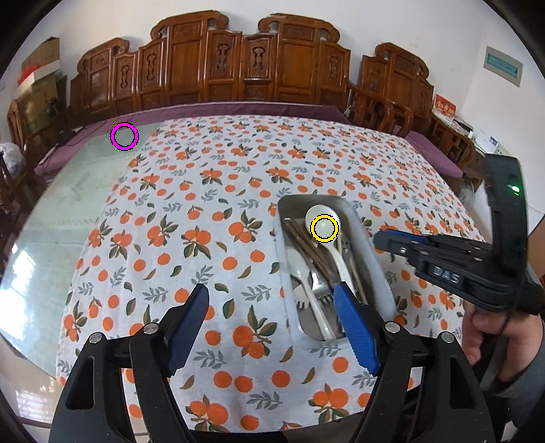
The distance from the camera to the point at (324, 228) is 310 mm.
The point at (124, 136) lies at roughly 548 mm from the camera.
